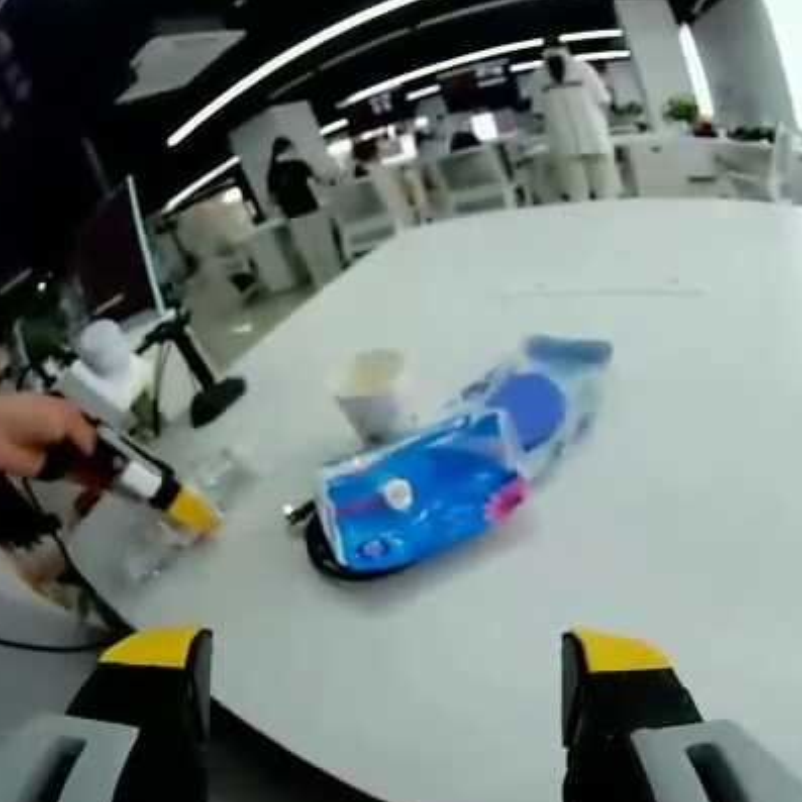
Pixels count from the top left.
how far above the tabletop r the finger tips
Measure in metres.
0.116 m.
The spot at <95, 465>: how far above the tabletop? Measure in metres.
0.125 m.
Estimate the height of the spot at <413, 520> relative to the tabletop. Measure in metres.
0.030 m.
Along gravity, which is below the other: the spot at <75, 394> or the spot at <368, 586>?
The spot at <368, 586>.
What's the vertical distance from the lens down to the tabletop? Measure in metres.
0.232 m.
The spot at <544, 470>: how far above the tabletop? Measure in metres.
0.000 m.
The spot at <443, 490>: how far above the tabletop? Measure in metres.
0.031 m.
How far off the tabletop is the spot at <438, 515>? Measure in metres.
0.028 m.
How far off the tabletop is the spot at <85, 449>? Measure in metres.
0.142 m.
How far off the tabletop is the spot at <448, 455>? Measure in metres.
0.043 m.
